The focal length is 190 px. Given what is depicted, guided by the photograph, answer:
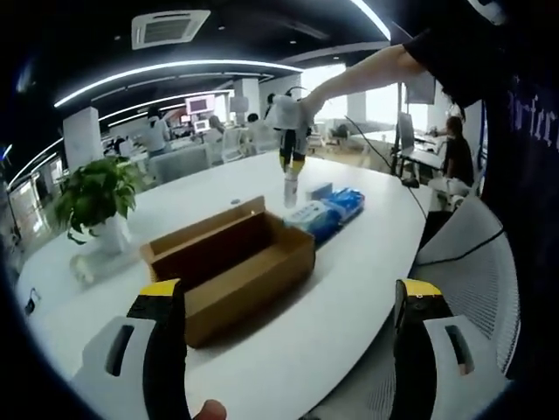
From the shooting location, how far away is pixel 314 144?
4.278m

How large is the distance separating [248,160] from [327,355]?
119.5cm

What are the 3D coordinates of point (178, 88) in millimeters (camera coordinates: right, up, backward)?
(-3820, 3978, -4746)

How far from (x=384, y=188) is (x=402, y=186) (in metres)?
0.113

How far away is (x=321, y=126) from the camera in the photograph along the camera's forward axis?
15.460ft

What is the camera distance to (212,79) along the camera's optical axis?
5279 millimetres

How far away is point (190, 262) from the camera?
0.322 meters

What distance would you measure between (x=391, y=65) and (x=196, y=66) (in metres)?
5.477

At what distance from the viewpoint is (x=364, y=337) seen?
22.2 centimetres

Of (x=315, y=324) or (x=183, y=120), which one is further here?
(x=183, y=120)

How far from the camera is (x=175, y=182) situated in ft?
3.121

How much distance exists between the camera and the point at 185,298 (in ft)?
0.967

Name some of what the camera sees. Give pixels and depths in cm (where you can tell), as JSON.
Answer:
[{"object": "white mesh chair", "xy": [463, 254]}, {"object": "packet", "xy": [327, 210], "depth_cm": 46.7}, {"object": "box", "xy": [227, 262], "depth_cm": 38.2}]

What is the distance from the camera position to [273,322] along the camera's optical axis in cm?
26.6

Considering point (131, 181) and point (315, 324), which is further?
point (131, 181)

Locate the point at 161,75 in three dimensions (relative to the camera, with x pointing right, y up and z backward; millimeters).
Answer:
(-3418, 3422, -3215)

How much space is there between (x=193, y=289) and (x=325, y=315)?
0.267m

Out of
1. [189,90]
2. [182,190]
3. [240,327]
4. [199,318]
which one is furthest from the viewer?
[189,90]
